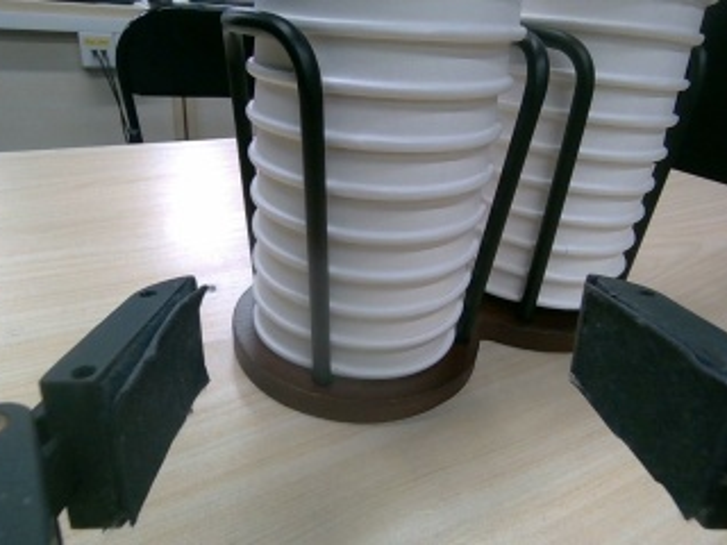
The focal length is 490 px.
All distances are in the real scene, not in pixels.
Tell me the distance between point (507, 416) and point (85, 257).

23.3 centimetres

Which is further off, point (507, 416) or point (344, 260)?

point (507, 416)

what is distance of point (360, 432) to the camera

17.7 centimetres

